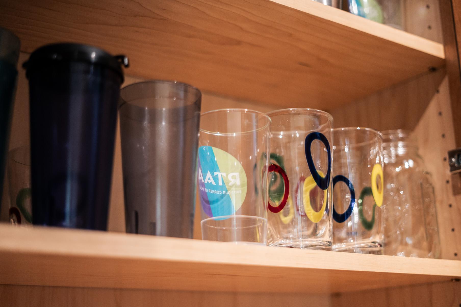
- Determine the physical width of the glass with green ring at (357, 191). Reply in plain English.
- 6.2 cm or so.
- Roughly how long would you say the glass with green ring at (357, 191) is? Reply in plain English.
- 15.7 cm.
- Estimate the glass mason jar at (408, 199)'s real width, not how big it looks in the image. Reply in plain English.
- I'd put it at 7.0 cm.
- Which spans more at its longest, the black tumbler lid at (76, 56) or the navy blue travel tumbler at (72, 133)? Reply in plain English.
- The navy blue travel tumbler wins.
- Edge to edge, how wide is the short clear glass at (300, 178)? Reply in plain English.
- The short clear glass at (300, 178): about 7.0 cm.
